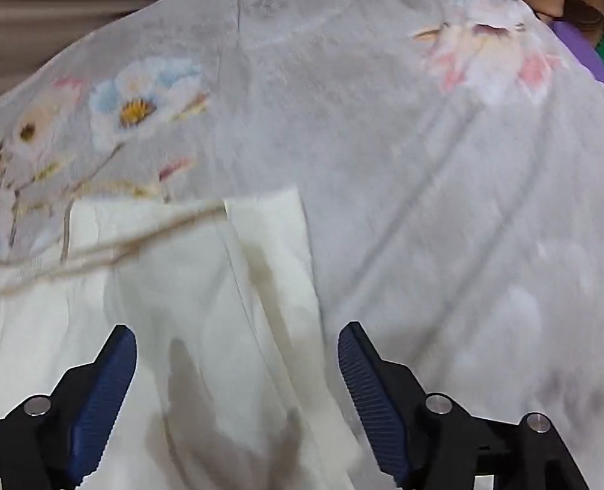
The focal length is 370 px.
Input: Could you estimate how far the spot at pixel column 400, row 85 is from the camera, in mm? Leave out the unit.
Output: 343
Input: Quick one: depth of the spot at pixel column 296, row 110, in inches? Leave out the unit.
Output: 13.9
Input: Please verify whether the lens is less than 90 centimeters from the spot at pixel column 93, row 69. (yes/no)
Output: Yes
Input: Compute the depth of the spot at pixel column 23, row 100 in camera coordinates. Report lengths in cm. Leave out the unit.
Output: 49.8
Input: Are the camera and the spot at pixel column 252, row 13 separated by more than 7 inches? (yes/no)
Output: Yes
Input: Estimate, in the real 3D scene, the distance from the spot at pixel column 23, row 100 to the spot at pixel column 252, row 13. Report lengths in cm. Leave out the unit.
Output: 44.9
